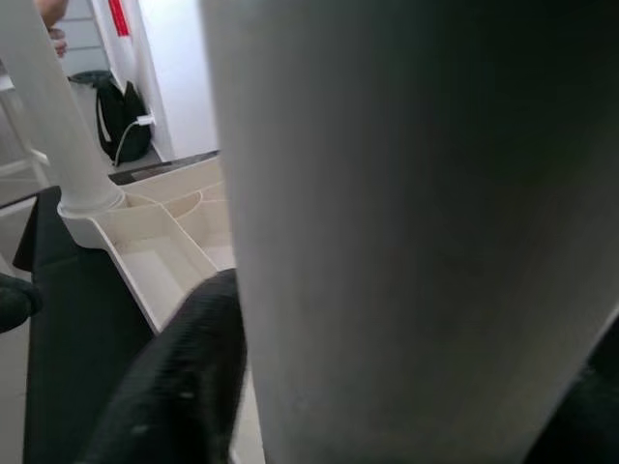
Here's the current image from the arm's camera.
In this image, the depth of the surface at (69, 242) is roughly 35.4 cm.
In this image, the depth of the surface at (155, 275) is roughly 29.1 cm.
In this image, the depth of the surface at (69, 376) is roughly 24.3 cm.
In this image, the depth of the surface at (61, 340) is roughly 26.5 cm.
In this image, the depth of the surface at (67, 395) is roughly 23.2 cm.
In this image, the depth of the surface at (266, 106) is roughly 4.7 cm.
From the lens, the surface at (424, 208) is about 4.2 cm away.
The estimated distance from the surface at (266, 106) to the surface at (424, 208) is 2.2 cm.
